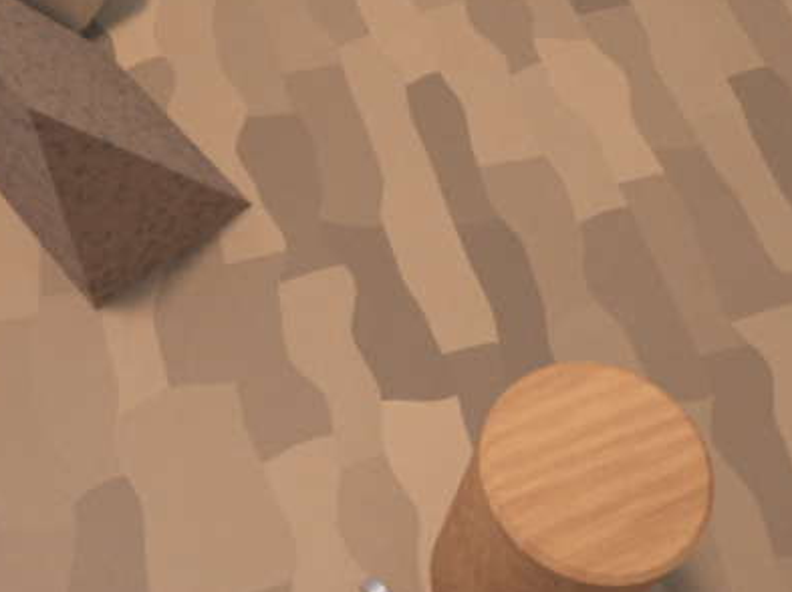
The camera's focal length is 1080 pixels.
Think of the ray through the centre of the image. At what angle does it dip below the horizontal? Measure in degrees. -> 61
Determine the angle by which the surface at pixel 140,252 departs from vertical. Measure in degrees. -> 0
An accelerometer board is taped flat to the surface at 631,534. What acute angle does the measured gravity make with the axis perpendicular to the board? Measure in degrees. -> 0
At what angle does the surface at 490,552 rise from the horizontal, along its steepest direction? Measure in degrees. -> 90
